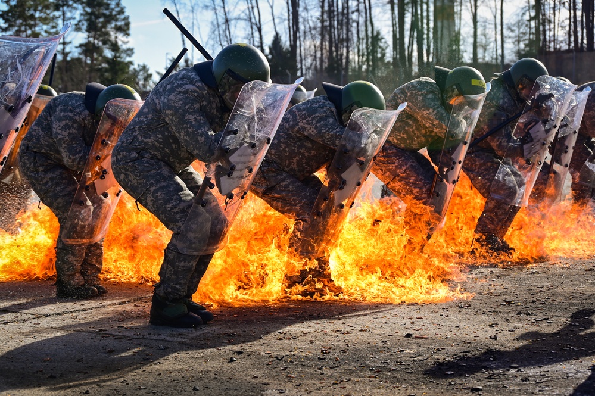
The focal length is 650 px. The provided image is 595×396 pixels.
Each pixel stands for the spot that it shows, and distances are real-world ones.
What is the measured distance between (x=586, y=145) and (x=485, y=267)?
3.30 metres

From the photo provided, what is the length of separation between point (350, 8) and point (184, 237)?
78.2 feet

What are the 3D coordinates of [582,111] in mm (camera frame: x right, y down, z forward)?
(3508, -1064, 8016)

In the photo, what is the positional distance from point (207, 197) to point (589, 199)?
6.65 metres

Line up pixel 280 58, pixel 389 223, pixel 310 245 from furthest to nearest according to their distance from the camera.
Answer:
pixel 280 58
pixel 389 223
pixel 310 245

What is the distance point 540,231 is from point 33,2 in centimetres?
2794

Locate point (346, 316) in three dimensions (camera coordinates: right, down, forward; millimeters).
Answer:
(389, 933, 5121)

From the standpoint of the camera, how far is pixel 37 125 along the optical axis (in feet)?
19.9

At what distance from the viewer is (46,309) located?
18.2 ft

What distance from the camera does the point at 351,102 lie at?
18.4ft

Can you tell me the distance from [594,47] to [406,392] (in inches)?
967

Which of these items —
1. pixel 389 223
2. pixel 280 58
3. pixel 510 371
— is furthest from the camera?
pixel 280 58

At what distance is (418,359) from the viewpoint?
392 centimetres

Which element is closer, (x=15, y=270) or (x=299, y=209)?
(x=299, y=209)

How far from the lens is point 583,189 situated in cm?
935

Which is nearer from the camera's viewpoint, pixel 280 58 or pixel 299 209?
pixel 299 209

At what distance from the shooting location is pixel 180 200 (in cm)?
476

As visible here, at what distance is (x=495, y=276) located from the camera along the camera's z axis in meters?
6.68

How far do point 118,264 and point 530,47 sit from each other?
23982 mm

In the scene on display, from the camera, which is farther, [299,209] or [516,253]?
[516,253]

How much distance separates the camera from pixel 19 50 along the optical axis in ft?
18.1

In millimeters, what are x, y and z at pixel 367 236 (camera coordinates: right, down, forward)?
(718, 395, 6645)

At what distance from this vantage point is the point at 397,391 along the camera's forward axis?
3412mm
